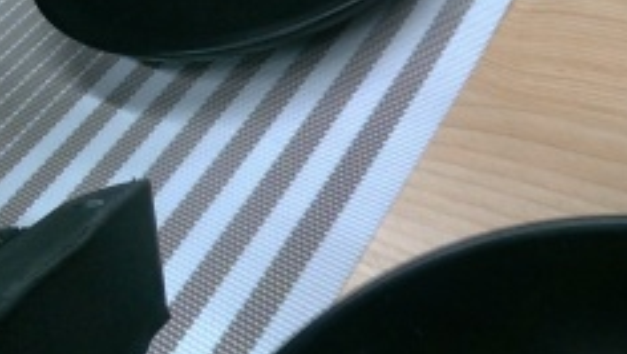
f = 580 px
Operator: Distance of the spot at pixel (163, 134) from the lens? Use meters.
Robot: 0.237 meters.
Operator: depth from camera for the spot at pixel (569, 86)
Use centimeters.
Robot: 19.5 centimeters.
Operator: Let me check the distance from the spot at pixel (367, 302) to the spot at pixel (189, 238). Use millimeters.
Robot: 91 millimeters.
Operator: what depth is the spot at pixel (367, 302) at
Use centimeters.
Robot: 13.2 centimeters.
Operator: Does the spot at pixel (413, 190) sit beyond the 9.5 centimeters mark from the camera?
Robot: Yes.
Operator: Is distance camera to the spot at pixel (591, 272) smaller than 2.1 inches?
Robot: No.
